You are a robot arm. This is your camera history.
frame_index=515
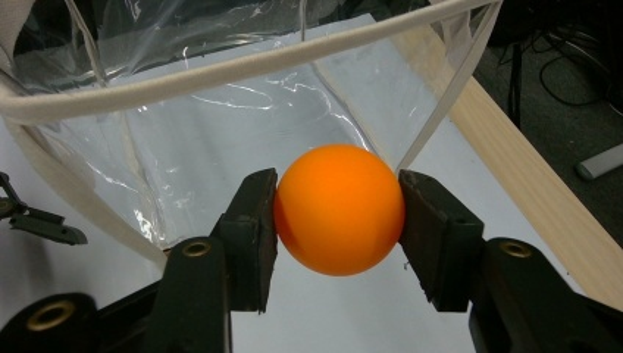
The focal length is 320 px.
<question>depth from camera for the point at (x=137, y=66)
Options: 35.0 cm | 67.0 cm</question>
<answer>35.0 cm</answer>
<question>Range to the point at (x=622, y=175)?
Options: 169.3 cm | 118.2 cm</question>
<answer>118.2 cm</answer>
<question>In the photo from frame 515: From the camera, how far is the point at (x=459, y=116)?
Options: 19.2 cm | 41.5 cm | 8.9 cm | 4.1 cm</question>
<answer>41.5 cm</answer>
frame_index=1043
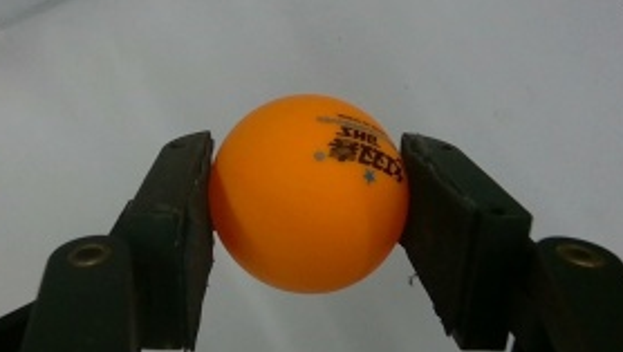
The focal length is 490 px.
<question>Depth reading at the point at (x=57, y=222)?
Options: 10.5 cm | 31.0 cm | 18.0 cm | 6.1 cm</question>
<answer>18.0 cm</answer>
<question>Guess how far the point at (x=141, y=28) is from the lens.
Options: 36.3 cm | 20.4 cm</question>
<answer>20.4 cm</answer>
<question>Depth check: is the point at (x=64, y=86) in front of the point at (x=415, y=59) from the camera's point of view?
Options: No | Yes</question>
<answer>Yes</answer>
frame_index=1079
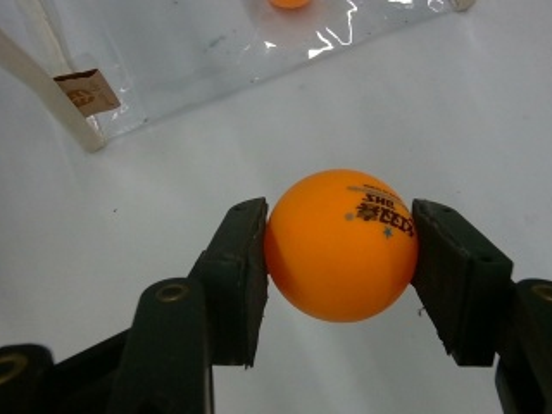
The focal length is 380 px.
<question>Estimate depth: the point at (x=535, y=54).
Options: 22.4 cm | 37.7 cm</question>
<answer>22.4 cm</answer>
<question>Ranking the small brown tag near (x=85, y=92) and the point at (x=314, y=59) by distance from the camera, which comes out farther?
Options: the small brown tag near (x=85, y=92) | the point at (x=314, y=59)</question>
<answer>the point at (x=314, y=59)</answer>
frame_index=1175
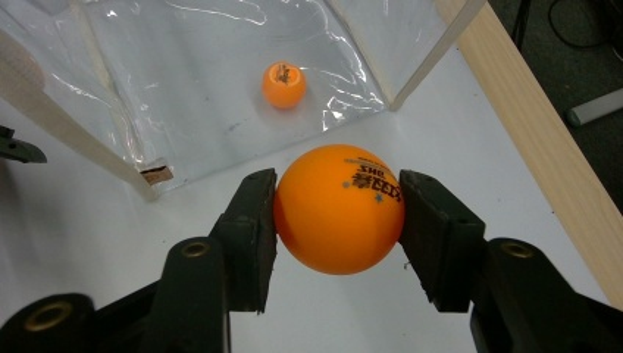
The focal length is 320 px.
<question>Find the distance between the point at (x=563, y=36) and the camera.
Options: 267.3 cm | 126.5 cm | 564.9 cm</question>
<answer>126.5 cm</answer>
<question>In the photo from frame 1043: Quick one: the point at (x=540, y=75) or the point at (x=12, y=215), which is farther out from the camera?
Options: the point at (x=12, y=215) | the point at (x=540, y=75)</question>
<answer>the point at (x=540, y=75)</answer>
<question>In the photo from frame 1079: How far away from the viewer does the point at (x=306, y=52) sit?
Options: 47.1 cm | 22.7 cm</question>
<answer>22.7 cm</answer>
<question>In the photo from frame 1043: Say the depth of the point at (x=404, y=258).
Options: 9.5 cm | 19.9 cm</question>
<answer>19.9 cm</answer>
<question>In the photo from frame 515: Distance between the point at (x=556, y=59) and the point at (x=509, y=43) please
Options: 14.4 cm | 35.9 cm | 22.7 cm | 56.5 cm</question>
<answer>22.7 cm</answer>
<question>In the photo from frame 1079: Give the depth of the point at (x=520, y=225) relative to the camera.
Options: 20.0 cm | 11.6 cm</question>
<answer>20.0 cm</answer>
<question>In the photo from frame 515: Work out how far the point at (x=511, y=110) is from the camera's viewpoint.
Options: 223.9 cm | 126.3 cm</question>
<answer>126.3 cm</answer>
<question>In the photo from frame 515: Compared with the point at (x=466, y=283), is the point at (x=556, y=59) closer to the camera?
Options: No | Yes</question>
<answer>No</answer>
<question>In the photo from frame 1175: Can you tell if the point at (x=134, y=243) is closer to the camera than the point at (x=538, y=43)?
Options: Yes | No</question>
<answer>Yes</answer>
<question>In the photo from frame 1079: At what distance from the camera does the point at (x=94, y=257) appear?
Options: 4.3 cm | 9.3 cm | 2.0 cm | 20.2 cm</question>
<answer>20.2 cm</answer>
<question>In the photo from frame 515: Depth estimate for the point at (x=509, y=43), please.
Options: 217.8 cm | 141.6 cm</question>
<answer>141.6 cm</answer>
